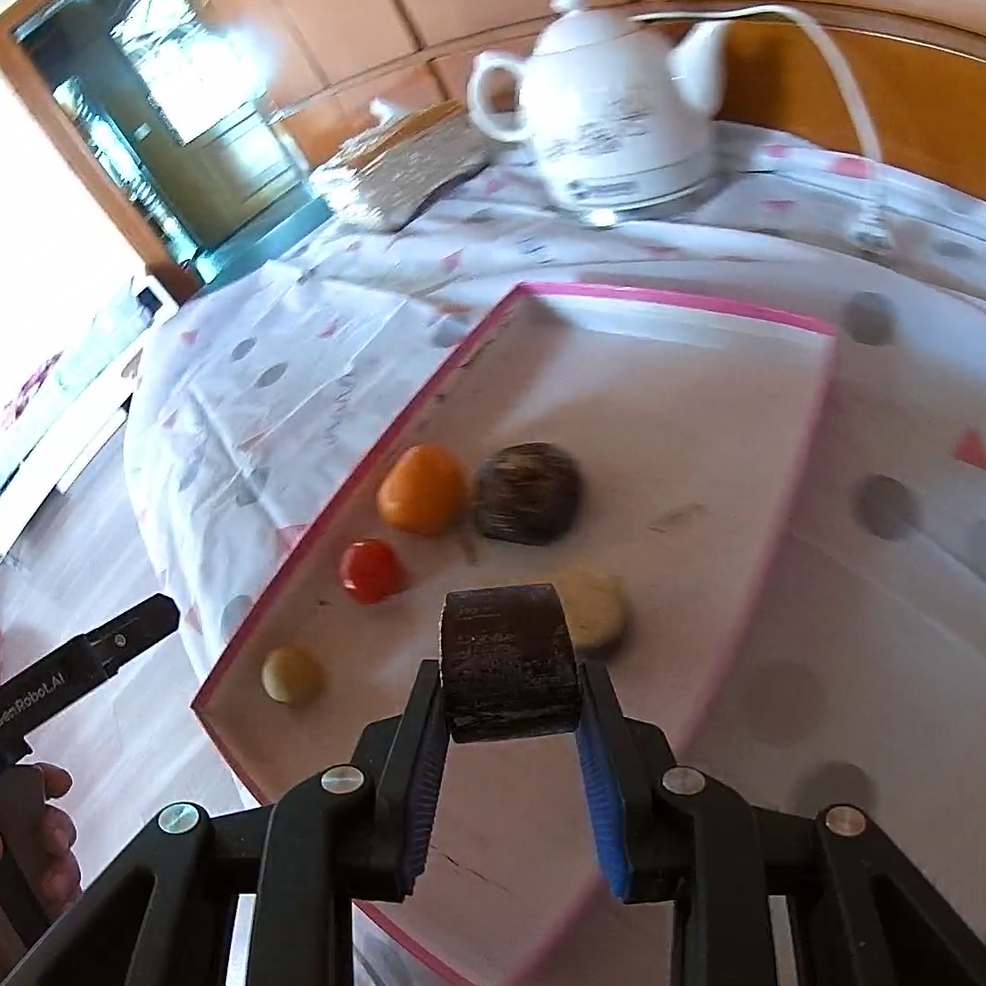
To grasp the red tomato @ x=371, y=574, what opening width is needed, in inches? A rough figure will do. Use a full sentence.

The real width of the red tomato @ x=371, y=574 is roughly 1 inch.

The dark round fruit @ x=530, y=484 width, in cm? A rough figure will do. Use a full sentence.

The breadth of the dark round fruit @ x=530, y=484 is about 4 centimeters.

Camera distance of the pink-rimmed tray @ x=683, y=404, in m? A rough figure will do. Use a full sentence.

From where the picture was taken, the pink-rimmed tray @ x=683, y=404 is about 0.25 meters away.

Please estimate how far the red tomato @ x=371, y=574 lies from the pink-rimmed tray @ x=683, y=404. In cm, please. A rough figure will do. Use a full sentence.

Between the red tomato @ x=371, y=574 and the pink-rimmed tray @ x=683, y=404, the distance is 16 centimeters.

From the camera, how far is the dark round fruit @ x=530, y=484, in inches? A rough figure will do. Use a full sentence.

The camera is separated from the dark round fruit @ x=530, y=484 by 9 inches.

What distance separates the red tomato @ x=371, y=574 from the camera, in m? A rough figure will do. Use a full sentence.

From the lens, the red tomato @ x=371, y=574 is about 0.23 meters away.

